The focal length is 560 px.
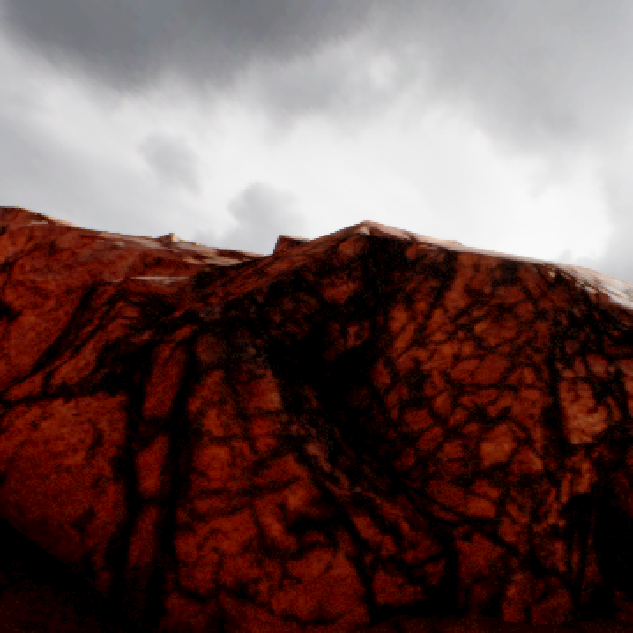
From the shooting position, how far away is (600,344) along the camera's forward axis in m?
8.45

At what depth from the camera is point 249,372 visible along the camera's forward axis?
863 cm

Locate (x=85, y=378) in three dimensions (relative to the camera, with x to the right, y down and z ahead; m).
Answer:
(-3.81, 1.12, 10.14)

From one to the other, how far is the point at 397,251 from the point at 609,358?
4090mm

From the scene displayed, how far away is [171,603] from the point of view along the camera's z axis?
7.78m

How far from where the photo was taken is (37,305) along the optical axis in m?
12.7

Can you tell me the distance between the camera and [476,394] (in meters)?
8.23

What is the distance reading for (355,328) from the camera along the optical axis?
9849 mm

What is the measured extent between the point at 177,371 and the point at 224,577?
3.19 metres

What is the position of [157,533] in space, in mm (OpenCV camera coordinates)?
(-2311, 3219, 8344)

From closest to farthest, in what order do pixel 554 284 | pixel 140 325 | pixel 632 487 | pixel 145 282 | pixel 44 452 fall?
pixel 632 487
pixel 554 284
pixel 44 452
pixel 140 325
pixel 145 282

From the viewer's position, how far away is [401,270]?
33.1ft

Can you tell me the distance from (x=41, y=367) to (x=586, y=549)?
10.1 m

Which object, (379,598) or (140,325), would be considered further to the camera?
(140,325)

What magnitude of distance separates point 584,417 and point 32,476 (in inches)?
346

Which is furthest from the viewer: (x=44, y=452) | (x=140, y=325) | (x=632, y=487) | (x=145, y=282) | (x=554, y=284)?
(x=145, y=282)

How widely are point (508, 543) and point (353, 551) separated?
2.10 metres

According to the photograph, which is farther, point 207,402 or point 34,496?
point 34,496

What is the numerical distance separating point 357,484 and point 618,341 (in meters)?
4.80

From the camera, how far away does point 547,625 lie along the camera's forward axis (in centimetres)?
661

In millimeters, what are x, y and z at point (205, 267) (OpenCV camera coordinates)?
(-2216, -927, 12527)

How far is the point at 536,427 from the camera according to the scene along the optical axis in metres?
7.67

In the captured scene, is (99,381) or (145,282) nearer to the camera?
(99,381)
